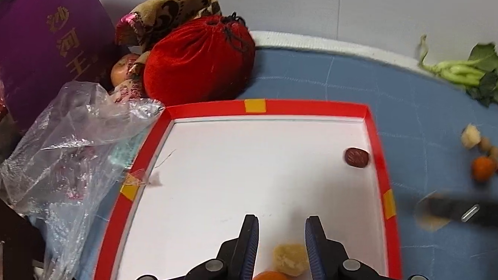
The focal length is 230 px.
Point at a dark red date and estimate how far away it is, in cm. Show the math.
Pixel: (356, 157)
Opposite edges: (343, 154), (369, 161)
Size in the image = √((369 - 343)² + (161 - 154)²) = 27 px
Real size ≈ 2.8 cm
Distance from the camera = focal length · real size / size in the image = 230 · 2.8 / 27 = 23.9 cm
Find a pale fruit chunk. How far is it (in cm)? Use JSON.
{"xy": [291, 259], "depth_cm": 16.2}
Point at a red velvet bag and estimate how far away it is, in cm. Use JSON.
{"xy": [199, 60], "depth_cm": 24.9}
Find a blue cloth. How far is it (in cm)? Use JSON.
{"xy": [348, 82], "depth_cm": 30.3}
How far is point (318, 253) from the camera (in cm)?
8.6
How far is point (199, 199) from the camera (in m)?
0.215
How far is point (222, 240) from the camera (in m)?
0.189
